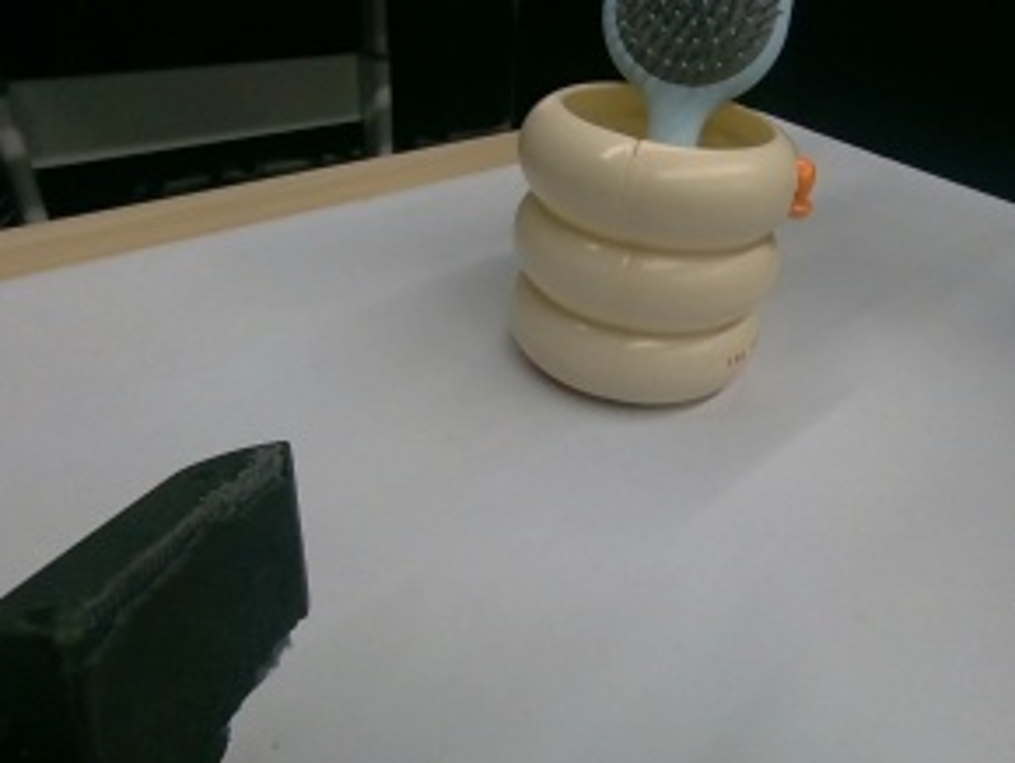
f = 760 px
(1) Across, is the cream holder bigger than 5 centimeters? Return a boolean.
Solution: true
